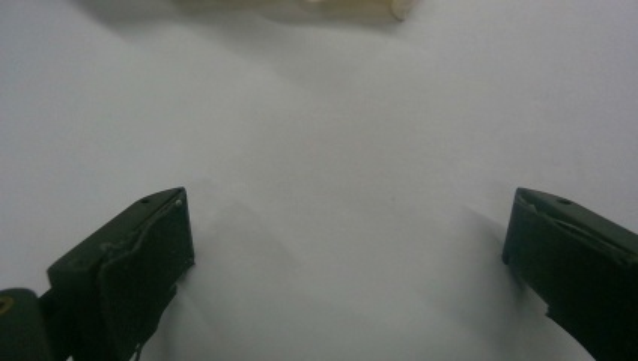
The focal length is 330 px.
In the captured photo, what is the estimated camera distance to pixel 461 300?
10.6 cm

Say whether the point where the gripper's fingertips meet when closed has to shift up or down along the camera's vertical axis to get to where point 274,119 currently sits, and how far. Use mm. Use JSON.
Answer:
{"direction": "up", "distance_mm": 31}

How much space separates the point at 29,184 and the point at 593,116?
223mm

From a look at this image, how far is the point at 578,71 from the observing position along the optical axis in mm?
141

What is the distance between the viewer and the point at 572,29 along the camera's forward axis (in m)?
0.15

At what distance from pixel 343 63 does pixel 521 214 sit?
3.78 inches

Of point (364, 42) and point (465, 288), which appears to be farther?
point (364, 42)

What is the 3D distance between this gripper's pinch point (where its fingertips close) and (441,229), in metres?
0.04

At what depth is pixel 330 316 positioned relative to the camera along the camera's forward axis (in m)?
0.10

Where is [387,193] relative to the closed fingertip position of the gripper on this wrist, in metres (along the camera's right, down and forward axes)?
(0.017, -0.002, 0.009)

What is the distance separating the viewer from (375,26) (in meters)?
0.15

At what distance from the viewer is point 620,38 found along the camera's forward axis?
14.8 centimetres

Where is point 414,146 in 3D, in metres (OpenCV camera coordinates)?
(0.038, -0.013, 0.129)

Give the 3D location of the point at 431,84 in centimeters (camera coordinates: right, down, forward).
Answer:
(4.8, -4.1, 14.0)

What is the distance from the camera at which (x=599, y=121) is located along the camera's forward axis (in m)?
0.13

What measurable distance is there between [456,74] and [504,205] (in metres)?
0.06

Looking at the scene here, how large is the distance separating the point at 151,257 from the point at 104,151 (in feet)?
0.26

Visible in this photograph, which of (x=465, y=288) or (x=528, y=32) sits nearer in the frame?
(x=465, y=288)

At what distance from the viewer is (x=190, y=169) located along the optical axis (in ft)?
0.41

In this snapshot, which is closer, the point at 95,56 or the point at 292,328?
the point at 292,328

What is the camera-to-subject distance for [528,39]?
0.15 m

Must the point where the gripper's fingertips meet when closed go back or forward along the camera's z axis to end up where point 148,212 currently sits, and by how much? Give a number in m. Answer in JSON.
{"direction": "back", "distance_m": 0.038}

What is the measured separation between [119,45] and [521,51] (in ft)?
0.60

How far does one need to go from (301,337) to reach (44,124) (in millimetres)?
133

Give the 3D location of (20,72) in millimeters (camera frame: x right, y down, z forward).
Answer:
(-132, -47, 144)
